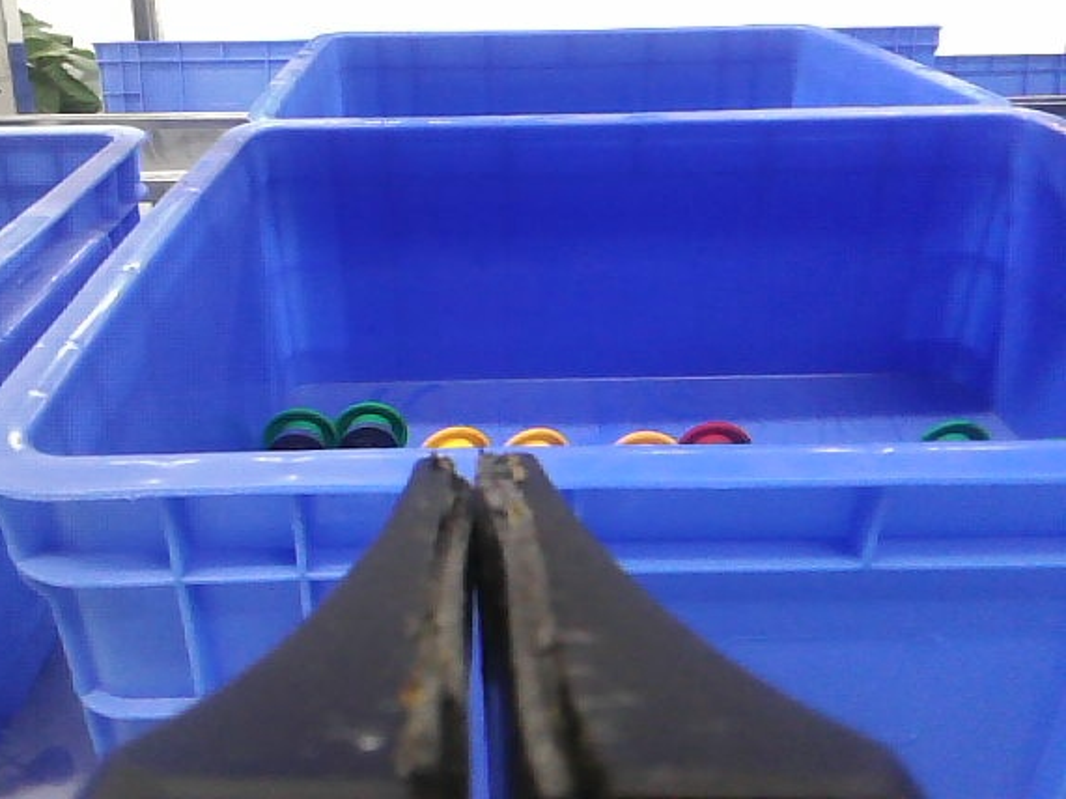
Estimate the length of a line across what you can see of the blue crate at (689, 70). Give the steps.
Physical span ≈ 42.4 cm
Edges: (276, 77), (920, 66)
Span in pixels = √((920 − 276)² + (77 − 66)²) = 644 px
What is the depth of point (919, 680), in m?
0.243
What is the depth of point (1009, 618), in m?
0.231
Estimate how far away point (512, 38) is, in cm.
75.9
